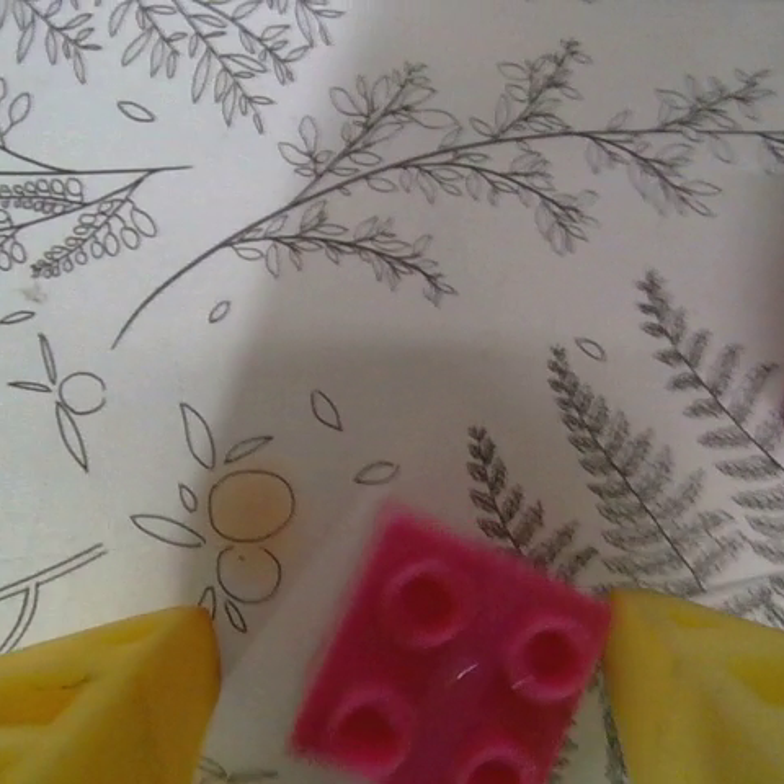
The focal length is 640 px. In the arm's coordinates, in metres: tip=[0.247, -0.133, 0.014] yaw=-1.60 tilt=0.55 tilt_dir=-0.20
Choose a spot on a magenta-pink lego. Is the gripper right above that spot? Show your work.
Magenta-pink lego: pixel (446, 654)
Where the gripper would land: (406, 625)
Error right in the image: about 0.003 m
Error up in the image: about 0.000 m
Image right, in the arm's axes = (cos(yaw), sin(yaw)) = (cos(-1.60), sin(-1.60)) = (-0.029, -1.000)
Image up, in the arm's axes = (-sin(yaw), cos(yaw)) = (1.000, -0.029)
Move = error right * image right + error up * image up = 0.003 * (-0.029, -1.000) + 0.000 * (1.000, -0.029) = (0.000, -0.003) m
New position = tip + move = (0.247, -0.133) + (0.000, -0.003) = (0.247, -0.136) m
Length of the move = sqrt(0.000^2 + (-0.003)^2) = 0.003 m
Lined up (within 0.02 m)? 0.003 < 0.02, so yes
